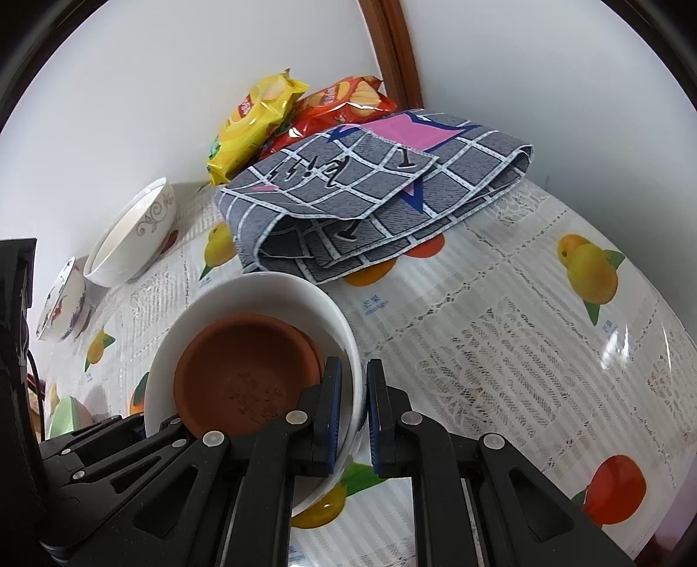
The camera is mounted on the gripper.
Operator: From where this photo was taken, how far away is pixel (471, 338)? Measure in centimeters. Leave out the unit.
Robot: 14.6
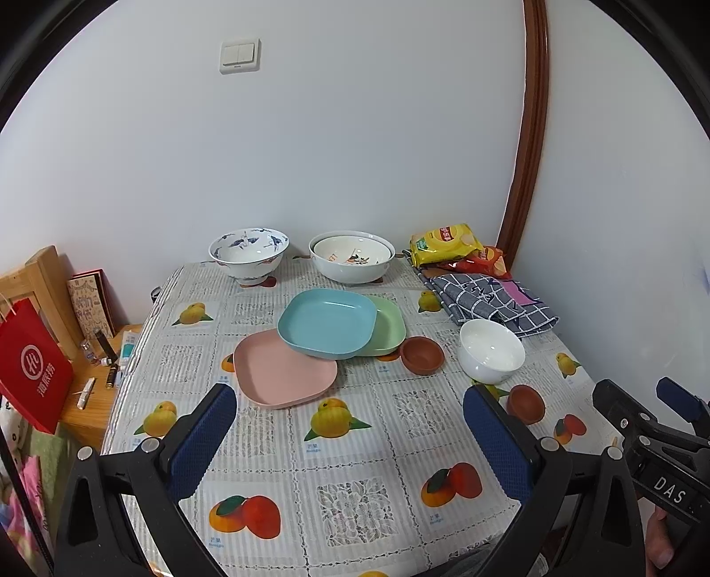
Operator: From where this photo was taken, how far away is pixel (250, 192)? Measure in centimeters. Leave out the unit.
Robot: 57.5
